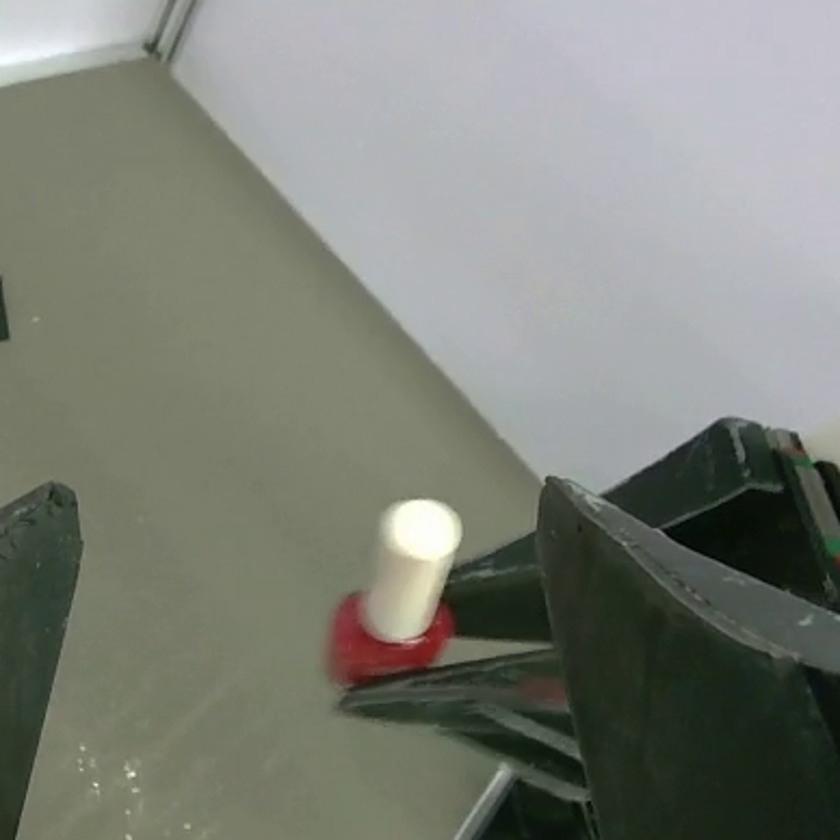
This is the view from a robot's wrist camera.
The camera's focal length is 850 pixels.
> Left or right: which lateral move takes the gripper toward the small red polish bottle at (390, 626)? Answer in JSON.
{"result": "right"}
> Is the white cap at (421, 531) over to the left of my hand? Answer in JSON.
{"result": false}
